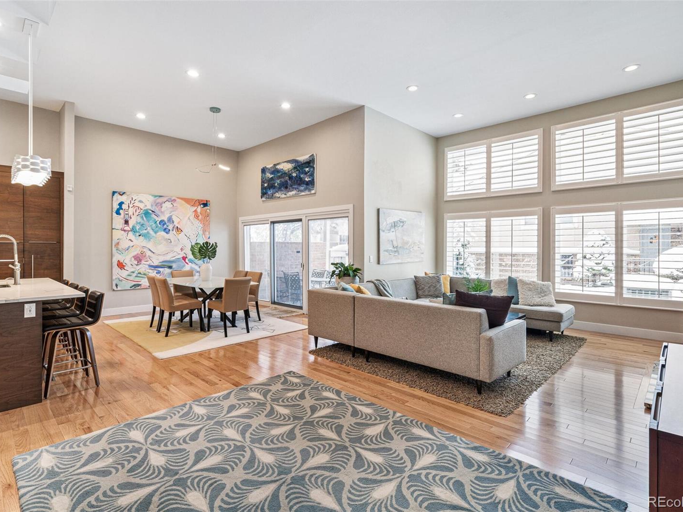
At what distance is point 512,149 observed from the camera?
20.9 feet

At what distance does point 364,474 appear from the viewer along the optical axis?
2.02m

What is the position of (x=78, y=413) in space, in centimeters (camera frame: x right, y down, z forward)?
(-208, 125, 275)

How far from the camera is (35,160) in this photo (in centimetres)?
334

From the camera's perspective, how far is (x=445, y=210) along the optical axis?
7.29 m

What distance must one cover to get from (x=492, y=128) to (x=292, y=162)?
3913 mm

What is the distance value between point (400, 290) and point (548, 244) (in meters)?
2.66

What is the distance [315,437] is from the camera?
2400 millimetres

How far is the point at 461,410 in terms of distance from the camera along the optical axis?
2.81m

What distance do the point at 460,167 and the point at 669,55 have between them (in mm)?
3340

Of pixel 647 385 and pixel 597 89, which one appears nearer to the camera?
pixel 647 385

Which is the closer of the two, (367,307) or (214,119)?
(367,307)

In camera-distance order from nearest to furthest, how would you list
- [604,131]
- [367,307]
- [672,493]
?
1. [672,493]
2. [367,307]
3. [604,131]

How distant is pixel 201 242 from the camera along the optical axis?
7660mm

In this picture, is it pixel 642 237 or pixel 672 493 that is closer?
pixel 672 493

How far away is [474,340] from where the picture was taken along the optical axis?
3.06m

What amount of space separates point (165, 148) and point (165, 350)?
4.76m

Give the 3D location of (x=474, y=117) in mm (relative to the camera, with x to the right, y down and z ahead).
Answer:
(2378, -2480, 6244)

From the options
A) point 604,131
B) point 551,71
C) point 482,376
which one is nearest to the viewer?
point 482,376

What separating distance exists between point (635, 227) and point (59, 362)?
743 centimetres

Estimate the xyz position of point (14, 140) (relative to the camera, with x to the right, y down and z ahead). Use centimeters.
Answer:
(-528, -187, 561)

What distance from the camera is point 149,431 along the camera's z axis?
248cm

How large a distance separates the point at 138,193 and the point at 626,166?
8.42 meters
